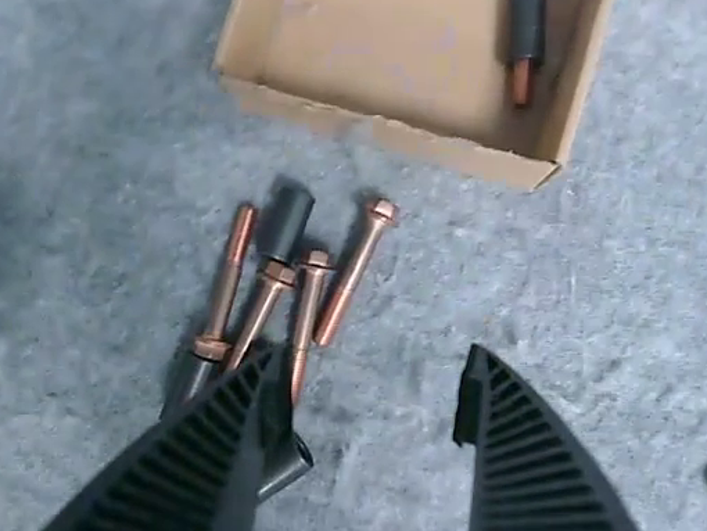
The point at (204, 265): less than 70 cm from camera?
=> yes
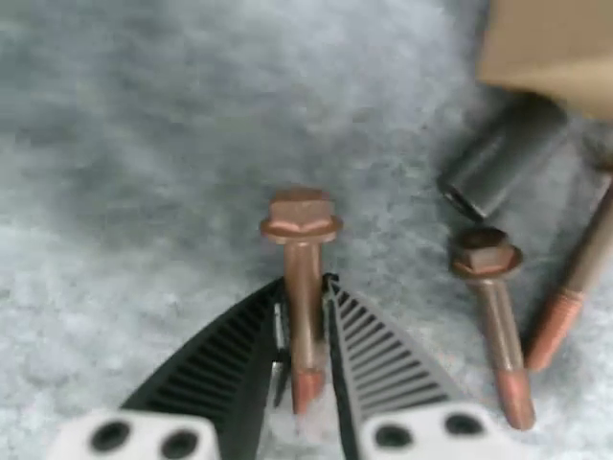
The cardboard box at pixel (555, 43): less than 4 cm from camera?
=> no
